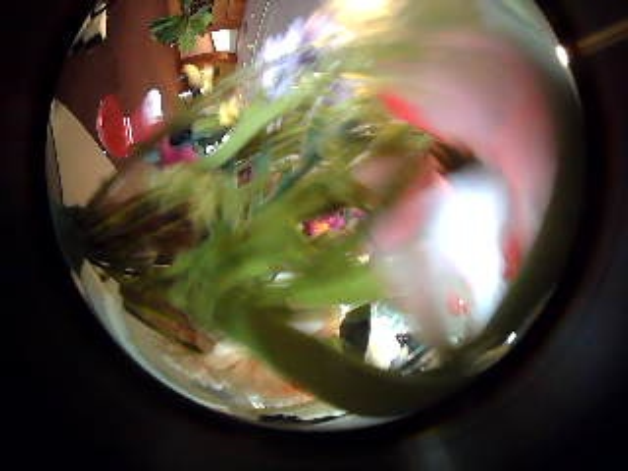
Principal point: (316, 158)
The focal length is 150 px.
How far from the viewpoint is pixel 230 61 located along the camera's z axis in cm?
474.5
